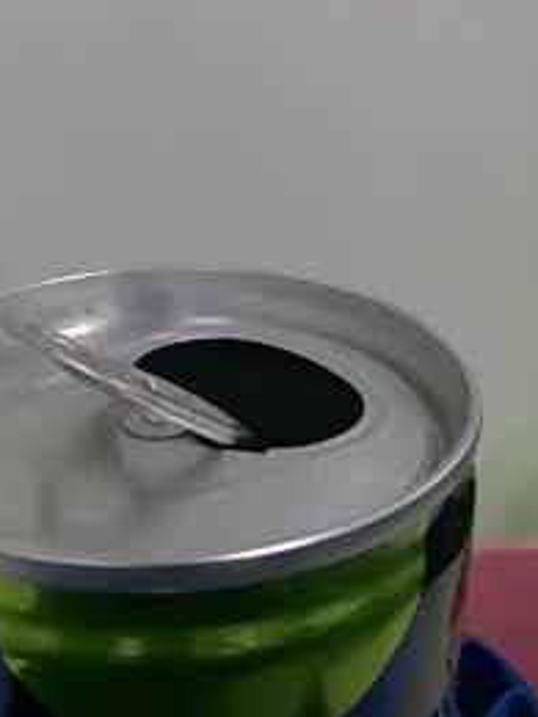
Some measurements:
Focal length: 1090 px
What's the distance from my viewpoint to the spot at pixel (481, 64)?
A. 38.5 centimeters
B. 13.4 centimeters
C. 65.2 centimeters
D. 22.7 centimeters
A
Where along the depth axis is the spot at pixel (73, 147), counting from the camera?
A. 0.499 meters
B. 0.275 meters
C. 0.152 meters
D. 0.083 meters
B
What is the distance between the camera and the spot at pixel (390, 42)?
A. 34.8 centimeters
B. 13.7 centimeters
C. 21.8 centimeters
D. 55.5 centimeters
A
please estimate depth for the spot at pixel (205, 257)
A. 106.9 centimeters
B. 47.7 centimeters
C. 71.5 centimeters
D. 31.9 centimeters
D
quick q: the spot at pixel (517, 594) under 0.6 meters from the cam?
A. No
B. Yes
B
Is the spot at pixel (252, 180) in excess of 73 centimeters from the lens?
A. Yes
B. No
B
